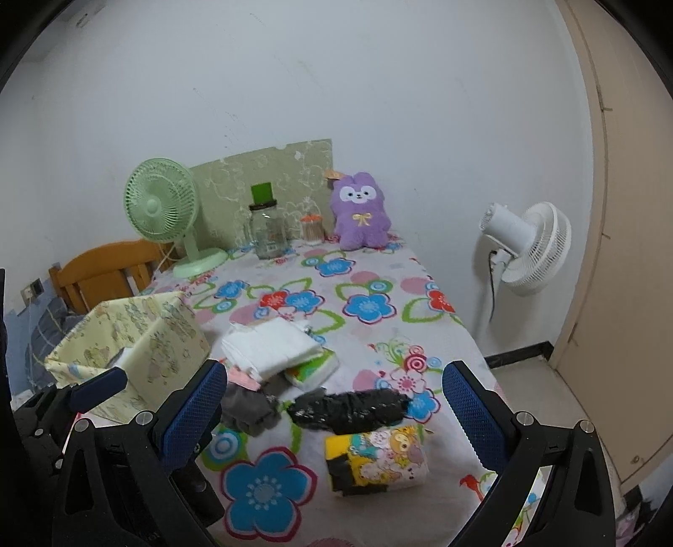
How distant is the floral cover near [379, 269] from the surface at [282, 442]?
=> Roughly 37.6 cm.
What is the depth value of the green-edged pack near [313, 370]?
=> Roughly 25.9 cm.
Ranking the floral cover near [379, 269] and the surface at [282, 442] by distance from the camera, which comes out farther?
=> The floral cover near [379, 269].
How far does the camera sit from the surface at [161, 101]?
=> Roughly 52.5 cm.
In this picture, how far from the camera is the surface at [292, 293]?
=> Roughly 46.0 cm.
